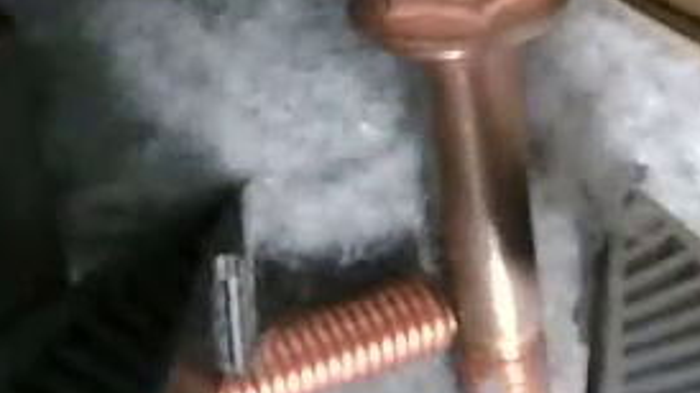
Compute the real length of the copper bolt seen at <371, 335>. In m, please.
0.024 m.
Give me the range from the camera to the copper bolt seen at <371, 335>. In m, please.
0.116 m.
